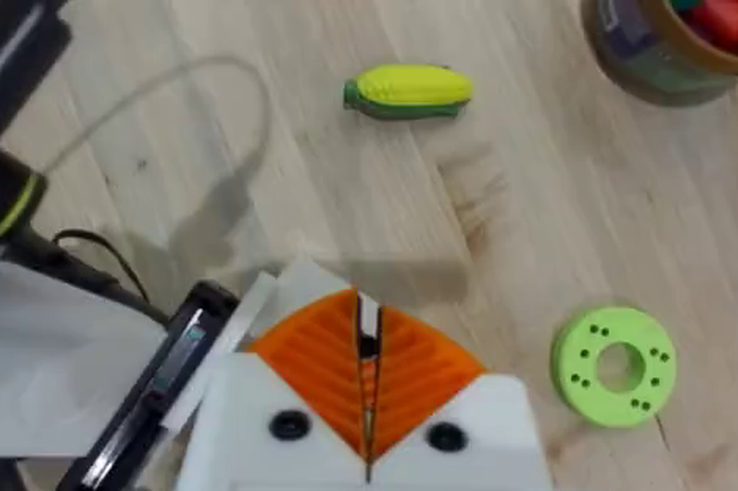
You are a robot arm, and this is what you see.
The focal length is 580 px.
Tell me how wide the yellow vegetable near x=408, y=90 is.
=> approx. 37 millimetres
Where along the depth axis is the yellow vegetable near x=408, y=90, counting from the camera?
=> approx. 392 millimetres
How long do you think the yellow vegetable near x=408, y=90 is?
=> approx. 92 millimetres
Which is the more distant of the flat green disc near x=612, y=365 and the olive bucket near x=675, y=57?
=> the flat green disc
